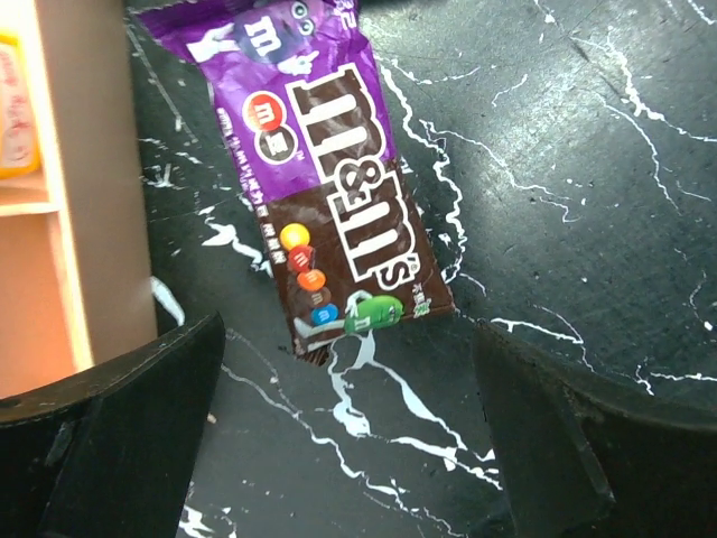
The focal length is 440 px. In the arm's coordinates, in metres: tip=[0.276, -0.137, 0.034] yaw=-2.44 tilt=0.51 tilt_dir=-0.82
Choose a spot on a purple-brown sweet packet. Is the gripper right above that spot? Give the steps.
Purple-brown sweet packet: pixel (289, 70)
Going straight down, the gripper lands at: (345, 323)
Gap right in the image ≈ -0.016 m
Gap up in the image ≈ 0.080 m
Image right, in the arm's axes = (cos(yaw), sin(yaw)) = (cos(-2.44), sin(-2.44)) = (-0.764, -0.645)
Image up, in the arm's axes = (-sin(yaw), cos(yaw)) = (0.645, -0.764)
Move = gap right × image right + gap up × image up = -0.016 × (-0.764, -0.645) + 0.080 × (0.645, -0.764) = (0.064, -0.051) m
Target = tip + move = (0.276, -0.137) + (0.064, -0.051) = (0.340, -0.188) m
Distance to move = √(0.064² + (-0.051)²) = 0.082 m
Lined up (within 0.02 m)? 0.082 ≥ 0.02, so no
